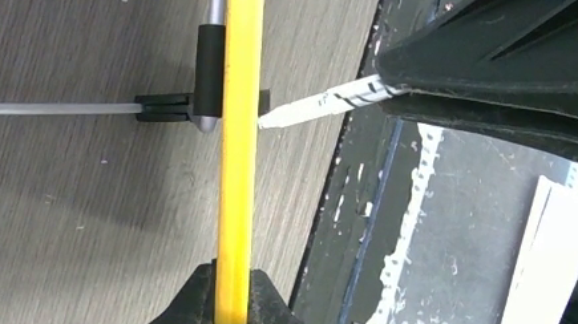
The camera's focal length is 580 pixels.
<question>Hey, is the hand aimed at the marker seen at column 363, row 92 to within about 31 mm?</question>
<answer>no</answer>
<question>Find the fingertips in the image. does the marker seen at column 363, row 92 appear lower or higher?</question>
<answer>higher</answer>
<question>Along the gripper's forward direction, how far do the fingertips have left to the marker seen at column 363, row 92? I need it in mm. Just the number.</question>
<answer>90</answer>
